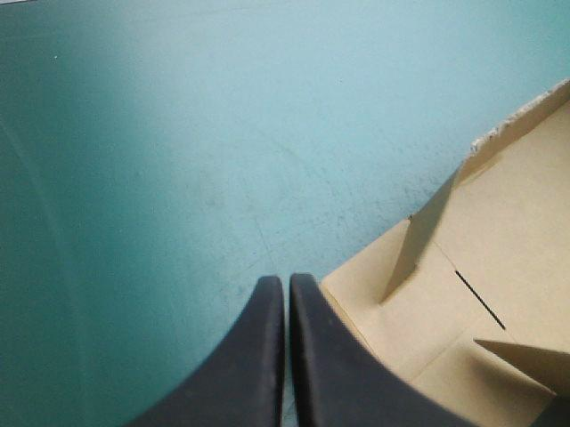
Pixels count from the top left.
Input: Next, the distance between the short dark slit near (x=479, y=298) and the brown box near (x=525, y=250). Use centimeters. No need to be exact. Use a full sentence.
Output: The distance separating the short dark slit near (x=479, y=298) and the brown box near (x=525, y=250) is roughly 6 centimeters.
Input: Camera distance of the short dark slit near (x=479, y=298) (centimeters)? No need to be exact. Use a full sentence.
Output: From the viewpoint of this photo, the short dark slit near (x=479, y=298) is 35 centimeters away.
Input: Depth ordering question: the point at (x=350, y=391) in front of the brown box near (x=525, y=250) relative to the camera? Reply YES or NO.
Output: YES
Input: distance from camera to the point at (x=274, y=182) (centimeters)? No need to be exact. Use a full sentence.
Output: The point at (x=274, y=182) is at a depth of 39 centimeters.
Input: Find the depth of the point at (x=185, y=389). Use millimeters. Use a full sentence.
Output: Relative to the camera, the point at (x=185, y=389) sits at a depth of 68 millimeters.
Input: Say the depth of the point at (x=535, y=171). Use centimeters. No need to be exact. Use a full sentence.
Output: In this image, the depth of the point at (x=535, y=171) is roughly 41 centimeters.
